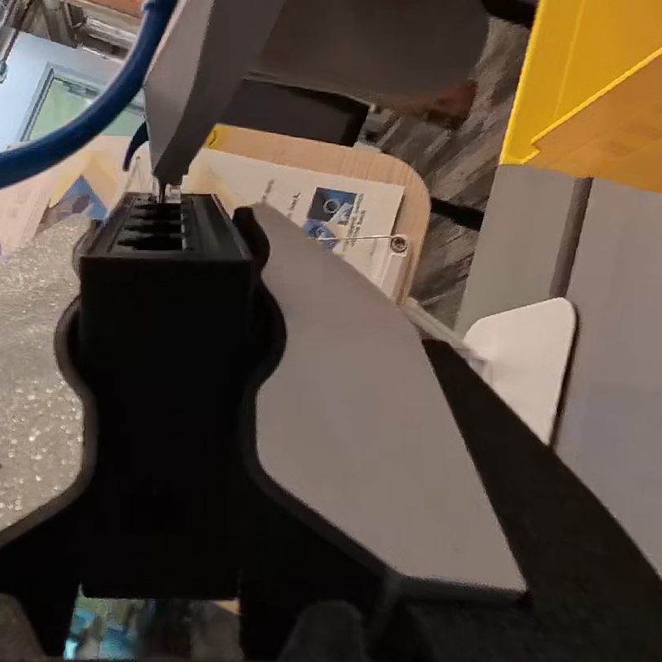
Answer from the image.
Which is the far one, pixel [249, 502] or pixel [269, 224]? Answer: pixel [269, 224]
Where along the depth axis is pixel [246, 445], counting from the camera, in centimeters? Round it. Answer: 8 centimeters
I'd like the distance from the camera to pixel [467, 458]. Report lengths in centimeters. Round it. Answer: 8 centimeters
